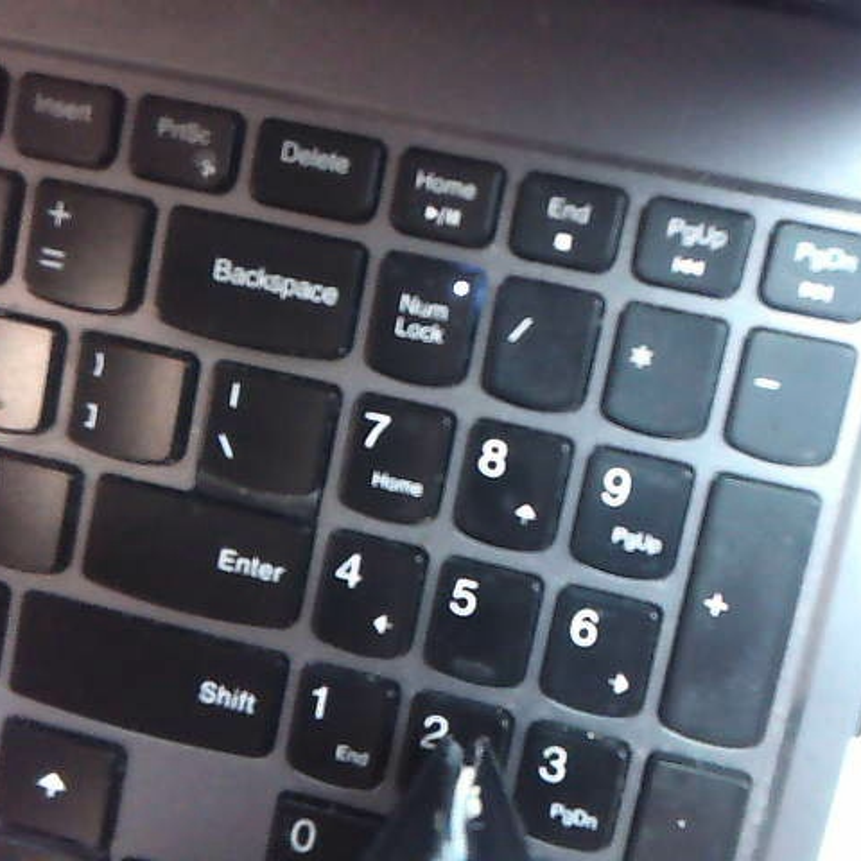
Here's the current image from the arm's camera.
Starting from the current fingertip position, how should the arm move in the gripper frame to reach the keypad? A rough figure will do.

right: 0 centimeters / up: 1 centimeter / forward: 2 centimeters

